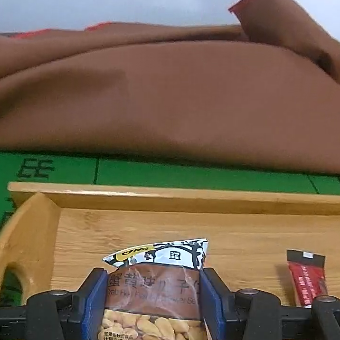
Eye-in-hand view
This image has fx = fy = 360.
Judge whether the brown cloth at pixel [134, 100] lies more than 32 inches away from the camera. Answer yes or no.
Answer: No
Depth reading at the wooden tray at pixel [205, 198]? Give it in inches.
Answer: 11.3 inches
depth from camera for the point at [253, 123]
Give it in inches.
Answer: 14.9 inches
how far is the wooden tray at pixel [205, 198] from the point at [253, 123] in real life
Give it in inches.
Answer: 5.2 inches
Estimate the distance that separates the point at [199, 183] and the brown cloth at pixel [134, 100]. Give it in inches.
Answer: 4.0 inches
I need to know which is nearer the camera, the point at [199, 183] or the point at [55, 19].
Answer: The point at [199, 183]
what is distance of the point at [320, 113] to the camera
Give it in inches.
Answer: 16.5 inches
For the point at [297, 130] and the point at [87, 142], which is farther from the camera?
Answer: The point at [297, 130]
